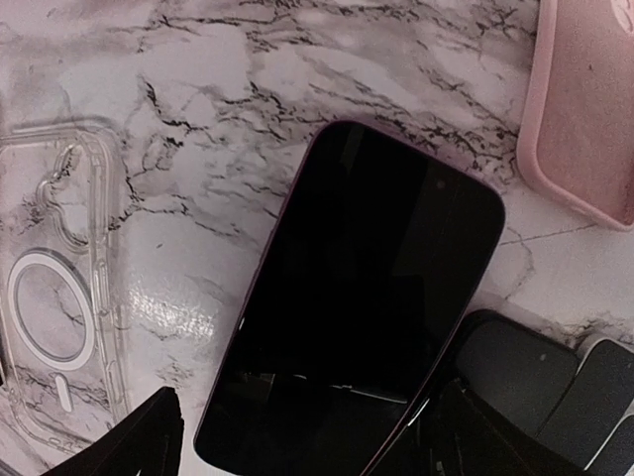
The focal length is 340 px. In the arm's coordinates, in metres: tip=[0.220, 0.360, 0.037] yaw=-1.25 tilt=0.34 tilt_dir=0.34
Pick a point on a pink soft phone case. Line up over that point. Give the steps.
Pink soft phone case: at (576, 144)
Going straight down, the gripper lands at: (312, 379)
Gap right in the picture ≈ 0.112 m
Gap up in the picture ≈ 0.086 m
Picture right, in the arm's axes = (cos(yaw), sin(yaw)) = (cos(-1.25), sin(-1.25)) = (0.315, -0.949)
Picture up, in the arm's axes = (-sin(yaw), cos(yaw)) = (0.949, 0.315)
Move = gap right × picture right + gap up × picture up = 0.112 × (0.315, -0.949) + 0.086 × (0.949, 0.315) = (0.117, -0.079) m
Goal = tip + move = (0.220, 0.360) + (0.117, -0.079) = (0.337, 0.281) m
Distance to move = √(0.117² + (-0.079)²) = 0.141 m
Lined up already (within 0.02 m)? 0.141 ≥ 0.02, so no
